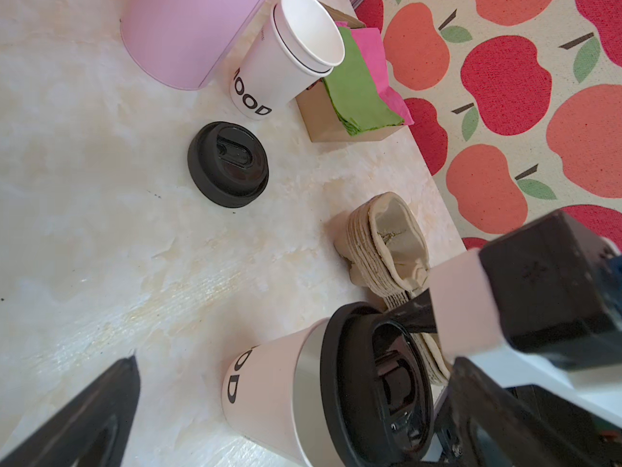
Nudging the black lid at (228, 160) sideways with fingers on its left side in the camera's view: toward the gripper or away from the gripper?
A: toward the gripper B: away from the gripper
A
Suppose the black lid were carried across to the other side of the gripper. Would the gripper then be to the left of it, as the camera sees it?
A: yes B: no
A
